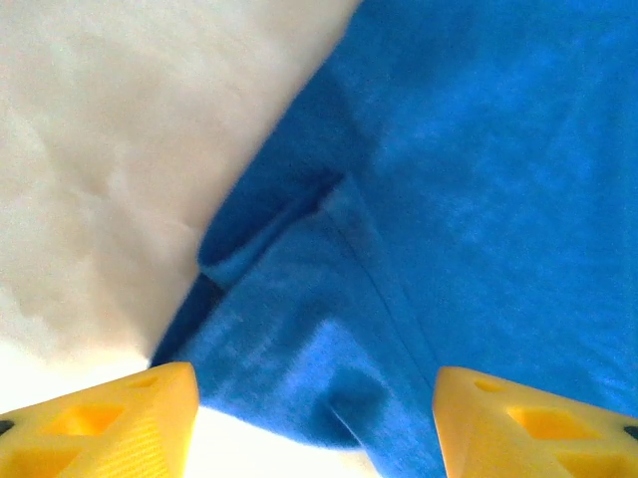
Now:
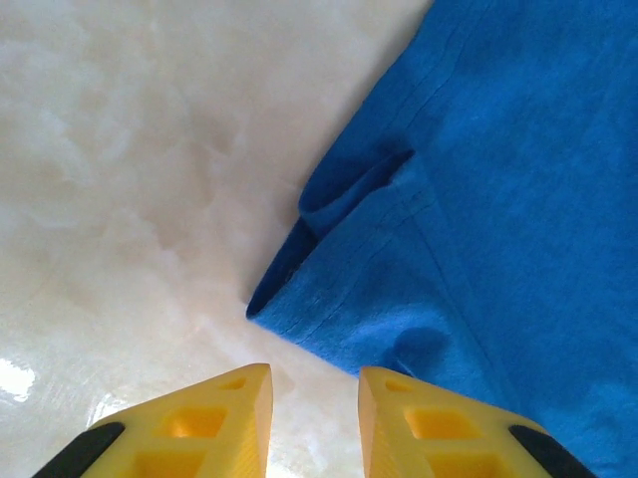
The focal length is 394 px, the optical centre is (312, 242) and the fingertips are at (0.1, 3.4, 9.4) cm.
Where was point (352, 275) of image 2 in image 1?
[275, 321]
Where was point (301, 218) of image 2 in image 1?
[203, 270]
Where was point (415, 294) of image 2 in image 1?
[355, 333]
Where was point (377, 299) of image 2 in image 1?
[307, 343]
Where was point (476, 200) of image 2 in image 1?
[423, 228]
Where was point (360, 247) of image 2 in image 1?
[284, 287]
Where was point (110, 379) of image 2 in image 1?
out of view
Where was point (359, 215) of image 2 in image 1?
[281, 251]
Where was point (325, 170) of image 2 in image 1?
[232, 208]
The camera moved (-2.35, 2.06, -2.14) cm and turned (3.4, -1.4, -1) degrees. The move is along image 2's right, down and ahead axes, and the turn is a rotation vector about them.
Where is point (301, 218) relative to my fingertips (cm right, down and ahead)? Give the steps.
Same point in image 1: (203, 270)
Lens distortion: small
Corrected for the turn = (203, 270) rotated by (-3.4, 1.4, 1) degrees = (212, 292)
Disparity in x = 212 − 301 = -89 px
Pixels from centre = 212 − 312 = -100 px
Depth = (focal length × move right − pixels from centre × move ahead) / disparity = (394 × (-2.35) − (-100) × (-2.14)) / (-89) = (-925.9 − 214) / (-89) = -1139.9 / (-89) = 12.8 cm
Right of the camera = (x − centre x) × depth / focal length = (301 − 312) × 12.8 / 394 = -0.4 cm
Down from the camera = (y − centre y) × depth / focal length = (218 − 242) × 12.8 / 394 = -0.8 cm
From the fingertips = (right, down, depth) − fingertips = (-0.4, -0.8, 12.8) − (0.1, 3.4, 9.4) = (-0.5, -4.2, 3.4) cm
Would closing now pinch that exact spot? no
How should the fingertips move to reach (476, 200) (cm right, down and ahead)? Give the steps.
Same point in image 1: (423, 228)
Lens distortion: small
Corrected for the turn = (423, 228) rotated by (-3.4, 1.4, 1) degrees = (433, 253)
Disparity in y = 253 − 200 = 53 px
Pixels from centre = 253 − 242 = 11 px
Depth = (focal length × move down − pixels from centre × move ahead) / disparity = (394 × 2.06 − 11 × (-2.14)) / 53 = (811.64 − (-23.54)) / 53 = 835.18 / 53 = 15.8 cm
Right of the camera = (x − centre x) × depth / focal length = (476 − 312) × 15.8 / 394 = 6.6 cm
Down from the camera = (y − centre y) × depth / focal length = (200 − 242) × 15.8 / 394 = -1.7 cm
From the fingertips = (right, down, depth) − fingertips = (6.6, -1.7, 15.8) − (0.1, 3.4, 9.4) = (6.5, -5.1, 6.4) cm
Would closing now pinch that exact spot? no
